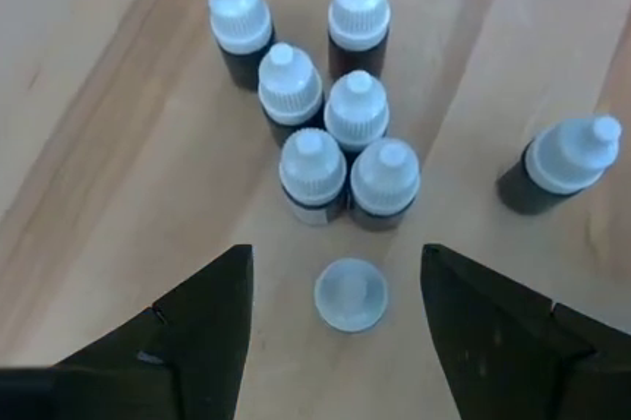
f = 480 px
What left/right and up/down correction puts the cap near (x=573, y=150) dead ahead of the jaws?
Right 54 millimetres, up 25 millimetres.

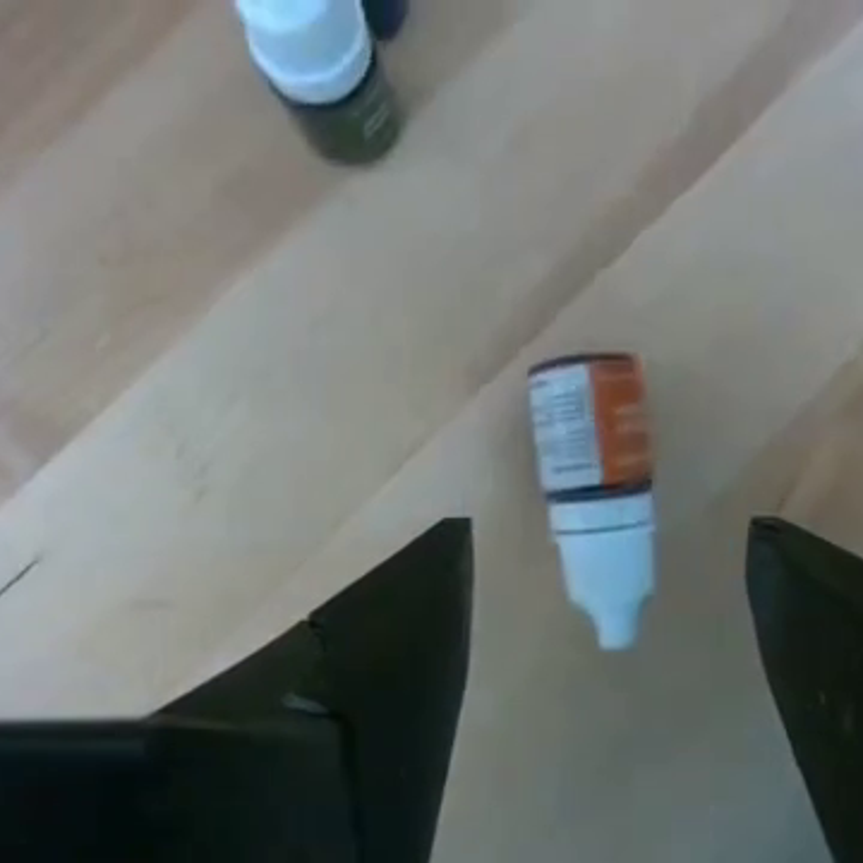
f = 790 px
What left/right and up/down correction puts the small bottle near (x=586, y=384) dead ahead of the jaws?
Left 5 millimetres, up 20 millimetres.

